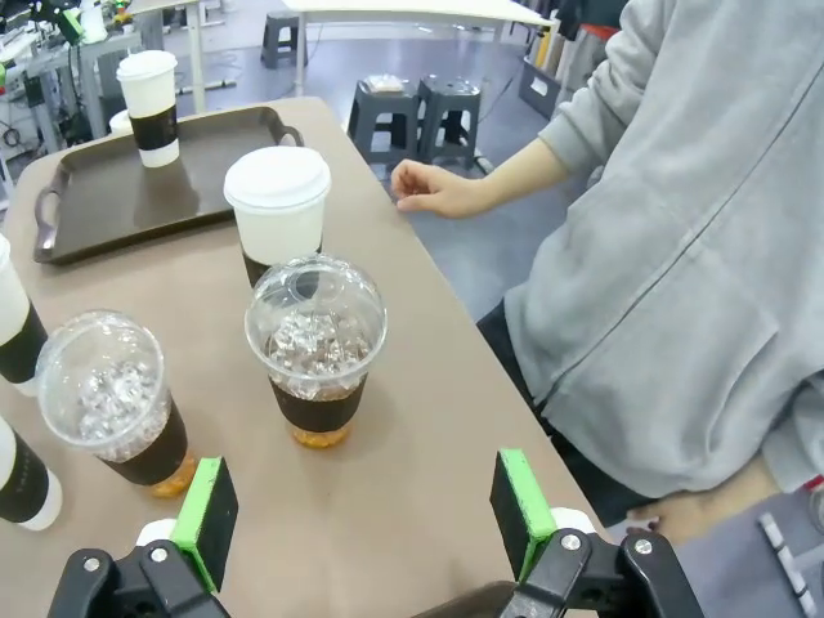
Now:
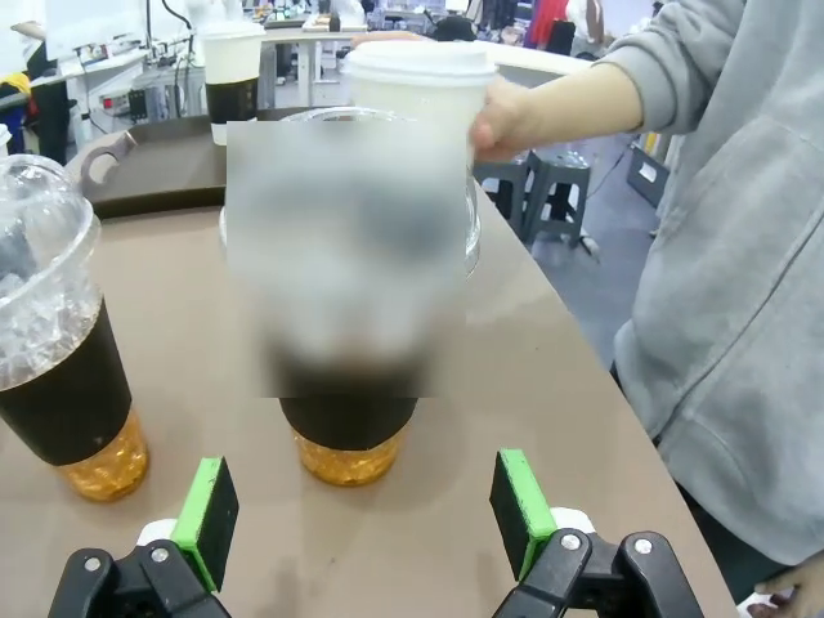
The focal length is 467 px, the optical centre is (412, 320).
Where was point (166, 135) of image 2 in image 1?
[94, 160]
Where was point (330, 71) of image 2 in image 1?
[214, 11]
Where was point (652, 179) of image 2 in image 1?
[543, 93]
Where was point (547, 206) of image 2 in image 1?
[441, 130]
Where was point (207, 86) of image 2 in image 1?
[132, 119]
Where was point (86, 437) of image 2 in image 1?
[170, 463]
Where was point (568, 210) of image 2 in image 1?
[461, 132]
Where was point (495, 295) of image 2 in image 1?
[397, 289]
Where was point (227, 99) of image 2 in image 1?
[150, 128]
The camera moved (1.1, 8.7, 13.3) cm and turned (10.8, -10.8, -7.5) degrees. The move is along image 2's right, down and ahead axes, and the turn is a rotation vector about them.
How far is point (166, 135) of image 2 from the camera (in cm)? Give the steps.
Same point in image 1: (94, 160)
Lens distortion: too large to triangulate
Estimated depth ≈ 60.4 cm
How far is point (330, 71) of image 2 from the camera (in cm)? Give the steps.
Same point in image 1: (214, 11)
Lens distortion: too large to triangulate
Estimated depth ≈ 467.2 cm
